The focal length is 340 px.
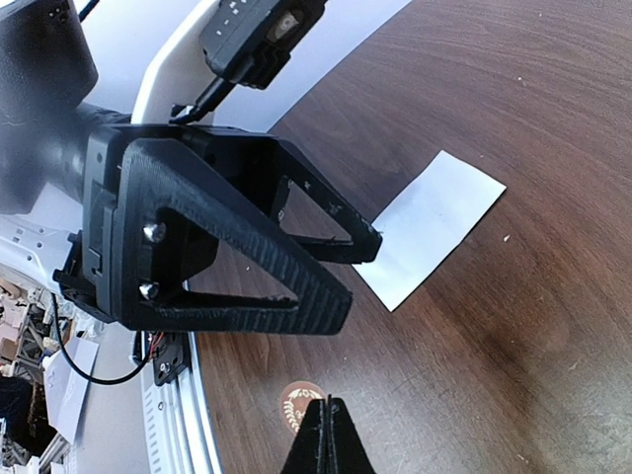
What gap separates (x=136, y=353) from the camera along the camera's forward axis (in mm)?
415

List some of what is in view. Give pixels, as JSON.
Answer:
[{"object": "round brown sticker", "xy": [295, 407]}]

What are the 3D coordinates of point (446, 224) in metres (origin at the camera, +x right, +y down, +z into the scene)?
(0.087, -0.007, 0.221)

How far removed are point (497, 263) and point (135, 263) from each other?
0.19 m

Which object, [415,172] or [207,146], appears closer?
[207,146]

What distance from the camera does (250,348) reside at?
28.6 centimetres

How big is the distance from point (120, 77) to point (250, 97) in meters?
0.20

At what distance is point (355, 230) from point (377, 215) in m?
0.11

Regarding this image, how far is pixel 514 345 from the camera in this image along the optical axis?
157mm

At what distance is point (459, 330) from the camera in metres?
0.18

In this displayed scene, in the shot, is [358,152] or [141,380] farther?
[141,380]

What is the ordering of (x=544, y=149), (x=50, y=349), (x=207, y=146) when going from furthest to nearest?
(x=50, y=349)
(x=544, y=149)
(x=207, y=146)

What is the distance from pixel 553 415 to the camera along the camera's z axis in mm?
125

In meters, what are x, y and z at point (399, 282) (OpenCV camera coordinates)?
(0.054, 0.033, 0.224)

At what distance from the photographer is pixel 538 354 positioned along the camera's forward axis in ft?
0.48

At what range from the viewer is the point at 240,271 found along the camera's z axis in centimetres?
34.9

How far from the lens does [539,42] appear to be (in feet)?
0.76

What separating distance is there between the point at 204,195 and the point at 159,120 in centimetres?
6.1
